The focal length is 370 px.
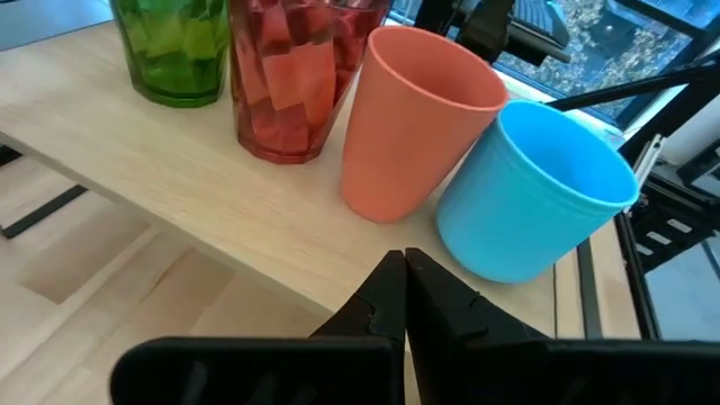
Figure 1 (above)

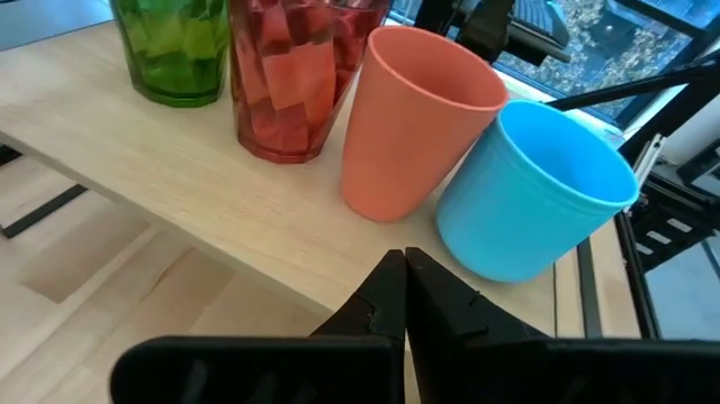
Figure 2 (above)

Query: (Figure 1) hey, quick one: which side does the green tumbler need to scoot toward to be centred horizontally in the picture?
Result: Right.
